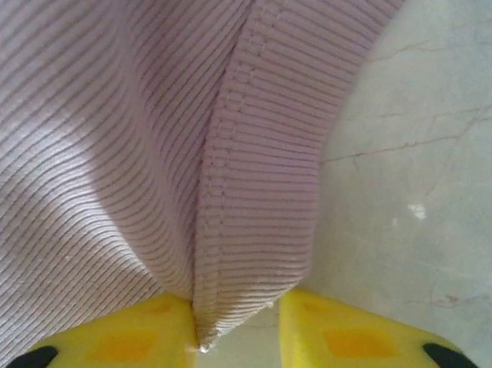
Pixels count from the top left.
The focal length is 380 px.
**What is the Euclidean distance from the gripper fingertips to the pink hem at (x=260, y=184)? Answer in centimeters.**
about 3.3 centimeters

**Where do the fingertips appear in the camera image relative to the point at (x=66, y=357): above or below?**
above

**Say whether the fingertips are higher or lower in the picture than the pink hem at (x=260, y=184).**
lower

